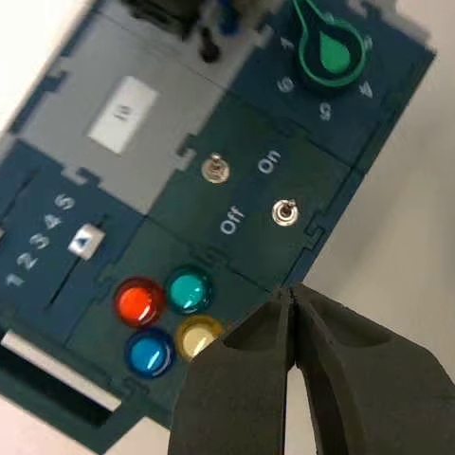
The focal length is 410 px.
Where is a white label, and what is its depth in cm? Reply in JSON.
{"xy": [122, 114], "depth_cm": 27.3}
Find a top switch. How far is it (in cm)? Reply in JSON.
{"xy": [215, 169], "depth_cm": 27.2}
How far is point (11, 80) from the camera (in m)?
0.352
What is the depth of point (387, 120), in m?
0.278
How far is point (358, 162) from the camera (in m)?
0.276
